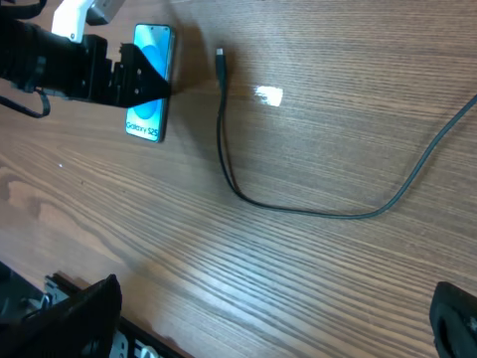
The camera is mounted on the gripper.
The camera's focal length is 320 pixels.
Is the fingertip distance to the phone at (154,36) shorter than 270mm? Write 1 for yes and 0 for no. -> 0
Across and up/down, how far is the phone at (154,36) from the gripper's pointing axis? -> left by 154mm, up by 66mm
